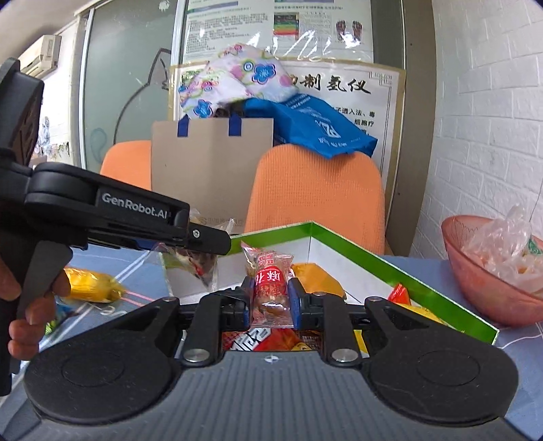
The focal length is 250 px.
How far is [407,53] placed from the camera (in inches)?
27.46

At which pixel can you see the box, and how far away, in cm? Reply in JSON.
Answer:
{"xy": [374, 266], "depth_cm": 25.8}

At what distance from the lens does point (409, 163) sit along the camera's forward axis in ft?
2.851

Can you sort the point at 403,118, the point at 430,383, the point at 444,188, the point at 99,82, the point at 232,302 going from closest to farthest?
the point at 430,383, the point at 232,302, the point at 444,188, the point at 403,118, the point at 99,82

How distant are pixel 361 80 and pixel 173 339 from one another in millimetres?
965

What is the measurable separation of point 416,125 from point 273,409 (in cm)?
101.5

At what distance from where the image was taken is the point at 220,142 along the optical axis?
2.435ft

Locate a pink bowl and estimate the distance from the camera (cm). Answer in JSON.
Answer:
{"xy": [480, 271], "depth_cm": 19.0}

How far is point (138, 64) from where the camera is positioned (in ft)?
3.027

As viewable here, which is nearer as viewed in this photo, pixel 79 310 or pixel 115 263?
pixel 79 310

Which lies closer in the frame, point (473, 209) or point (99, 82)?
point (473, 209)

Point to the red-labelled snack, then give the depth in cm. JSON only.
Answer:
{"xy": [270, 285], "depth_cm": 12.9}

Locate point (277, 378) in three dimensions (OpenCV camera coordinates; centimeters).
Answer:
(0.1, 3.5, 4.9)

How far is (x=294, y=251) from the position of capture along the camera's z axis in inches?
13.69

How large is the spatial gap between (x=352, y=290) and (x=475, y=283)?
15.1cm

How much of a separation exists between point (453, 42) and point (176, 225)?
957mm

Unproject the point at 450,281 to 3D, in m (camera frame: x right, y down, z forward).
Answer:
(0.270, 0.094, 0.313)

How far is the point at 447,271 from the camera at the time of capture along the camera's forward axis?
0.338 meters

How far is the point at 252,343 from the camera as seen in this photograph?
17.3 cm

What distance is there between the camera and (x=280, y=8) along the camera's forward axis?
727 mm

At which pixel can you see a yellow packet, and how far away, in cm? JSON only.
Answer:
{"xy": [90, 287], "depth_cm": 22.4}
